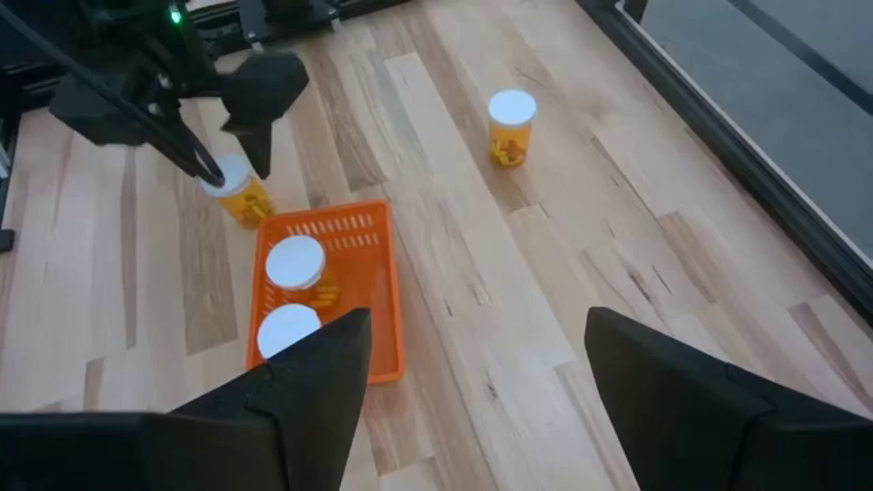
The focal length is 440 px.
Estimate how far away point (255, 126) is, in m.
0.32
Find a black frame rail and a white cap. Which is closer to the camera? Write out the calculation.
Black frame rail: pixel (832, 254), depth ≈ 36.7 cm
White cap: pixel (292, 322), depth ≈ 31.6 cm
Compare the depths: 31.6 < 36.7
Closer to the camera: white cap
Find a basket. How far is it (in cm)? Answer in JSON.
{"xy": [349, 227], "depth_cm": 39.1}
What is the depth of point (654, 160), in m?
0.45
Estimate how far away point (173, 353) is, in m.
0.38
